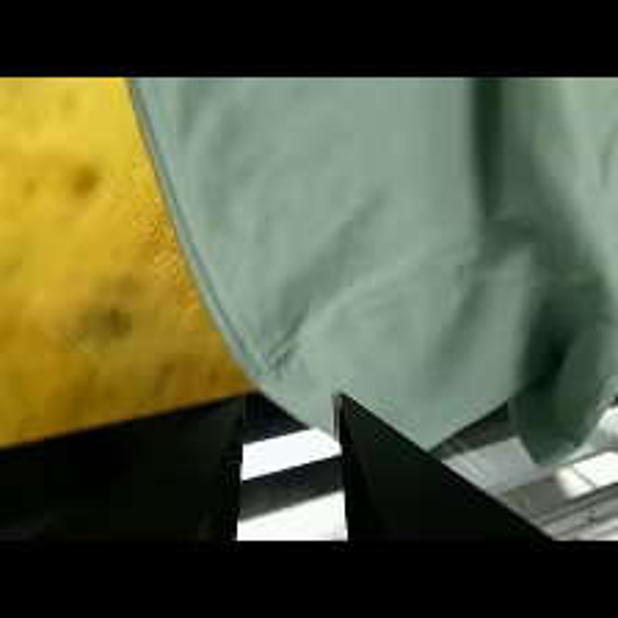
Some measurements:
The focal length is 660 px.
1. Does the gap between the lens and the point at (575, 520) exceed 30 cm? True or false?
True.
